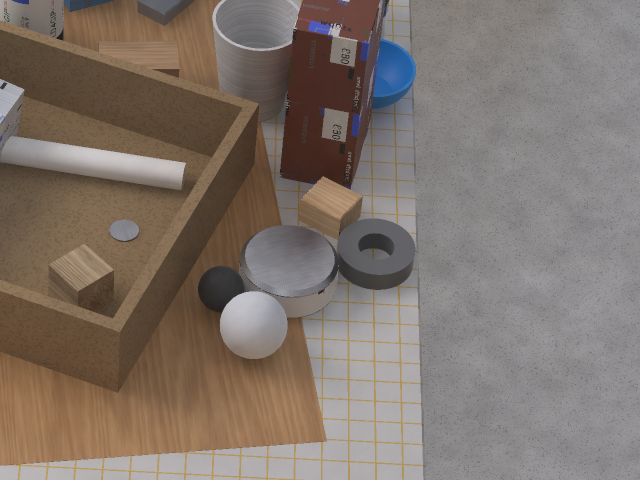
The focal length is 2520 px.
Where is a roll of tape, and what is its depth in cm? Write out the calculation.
Location: (373, 268)
Opposite edges: (337, 249), (413, 259)
Apparent span = sqrt((413 - 337)**2 + (259 - 249)**2) = 77 px
Actual span ~ 6.6 cm
Depth = focal length * actual span / apparent span = 2520 * 6.6 / 77 = 216.0 cm
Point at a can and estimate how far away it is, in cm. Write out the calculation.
Location: (291, 268)
Opposite edges: (246, 242), (333, 293)
Apparent span = sqrt((333 - 246)**2 + (293 - 242)**2) = 101 px
Actual span ~ 8.7 cm
Depth = focal length * actual span / apparent span = 2520 * 8.7 / 101 = 217.1 cm
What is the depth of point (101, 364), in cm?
206.3
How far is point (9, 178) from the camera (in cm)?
224.1
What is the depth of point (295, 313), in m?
2.145
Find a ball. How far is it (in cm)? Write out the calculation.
Location: (253, 325)
Opposite edges: (230, 349), (277, 301)
Apparent span = sqrt((277 - 230)**2 + (349 - 301)**2) = 67 px
Actual span ~ 5.6 cm
Depth = focal length * actual span / apparent span = 2520 * 5.6 / 67 = 210.6 cm
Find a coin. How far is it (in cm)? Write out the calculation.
Location: (124, 230)
Opposite edges: (109, 231), (138, 231)
Apparent span = 138 - 109 = 29 px
Actual span ~ 2.5 cm
Depth = focal length * actual span / apparent span = 2520 * 2.5 / 29 = 217.2 cm
